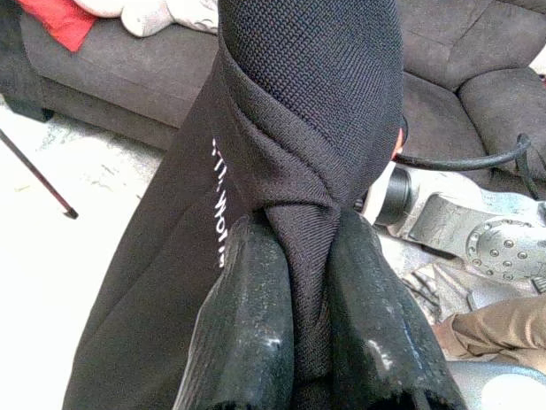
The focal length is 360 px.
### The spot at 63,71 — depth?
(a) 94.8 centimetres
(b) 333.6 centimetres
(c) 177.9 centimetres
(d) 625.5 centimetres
a

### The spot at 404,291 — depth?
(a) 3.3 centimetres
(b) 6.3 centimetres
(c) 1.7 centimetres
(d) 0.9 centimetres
b

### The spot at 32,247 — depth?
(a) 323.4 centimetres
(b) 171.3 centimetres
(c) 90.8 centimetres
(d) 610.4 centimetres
c

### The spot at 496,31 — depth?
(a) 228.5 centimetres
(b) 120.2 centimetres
b

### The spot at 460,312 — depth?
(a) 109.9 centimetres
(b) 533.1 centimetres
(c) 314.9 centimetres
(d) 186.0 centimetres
a

